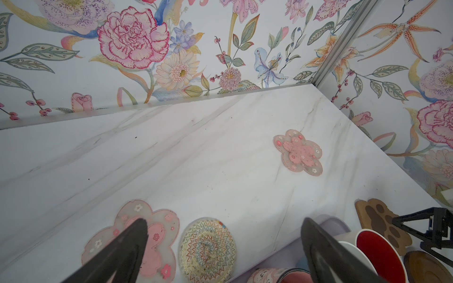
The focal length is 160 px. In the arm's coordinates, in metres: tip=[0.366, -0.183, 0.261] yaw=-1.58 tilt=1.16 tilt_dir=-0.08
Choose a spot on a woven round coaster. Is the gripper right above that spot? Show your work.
Woven round coaster: at (206, 255)
Going straight down, the gripper lands at: (199, 262)
Gap right in the image: about 0.012 m
Gap up in the image: about 0.009 m
Image right, in the arm's axes = (cos(yaw), sin(yaw)) = (cos(-1.58), sin(-1.58)) = (-0.009, -1.000)
Image up, in the arm's axes = (-sin(yaw), cos(yaw)) = (1.000, -0.009)
Move = gap right * image right + gap up * image up = 0.012 * (-0.009, -1.000) + 0.009 * (1.000, -0.009) = (0.009, -0.012) m
Target = tip + move = (0.366, -0.183) + (0.009, -0.012) = (0.375, -0.195) m
Distance to move = sqrt(0.009^2 + (-0.012)^2) = 0.015 m
Lined up (within 0.02 m)? 0.015 < 0.02, so yes
